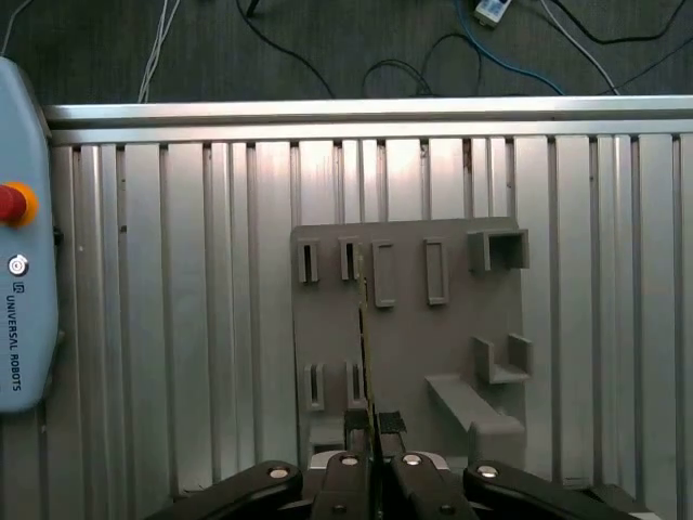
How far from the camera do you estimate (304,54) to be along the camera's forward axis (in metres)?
1.22

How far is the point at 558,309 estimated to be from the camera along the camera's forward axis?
1.304 feet

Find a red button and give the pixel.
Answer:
(11, 204)

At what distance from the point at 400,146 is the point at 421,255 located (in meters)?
0.10

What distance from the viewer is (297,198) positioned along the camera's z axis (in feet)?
1.30

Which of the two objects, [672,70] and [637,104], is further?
[672,70]

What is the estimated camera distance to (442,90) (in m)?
1.23

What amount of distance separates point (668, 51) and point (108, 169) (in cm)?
156.7

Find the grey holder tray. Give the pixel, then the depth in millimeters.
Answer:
[407,347], 387 millimeters

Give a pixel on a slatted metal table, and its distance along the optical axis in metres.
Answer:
(195, 324), 0.390 metres

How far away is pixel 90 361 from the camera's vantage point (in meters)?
0.39

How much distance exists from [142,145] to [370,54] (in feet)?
3.30

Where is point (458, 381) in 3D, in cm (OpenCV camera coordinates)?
(9.9, 10.1, 37.3)

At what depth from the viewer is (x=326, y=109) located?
1.275 feet

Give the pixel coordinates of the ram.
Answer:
(366, 324)

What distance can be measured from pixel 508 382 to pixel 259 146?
1.026 ft

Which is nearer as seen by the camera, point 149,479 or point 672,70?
point 149,479

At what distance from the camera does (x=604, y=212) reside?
0.40 meters

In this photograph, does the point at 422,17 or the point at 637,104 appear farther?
the point at 422,17

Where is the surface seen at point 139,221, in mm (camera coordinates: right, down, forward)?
(-187, -41, 389)

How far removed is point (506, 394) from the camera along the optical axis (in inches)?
15.34
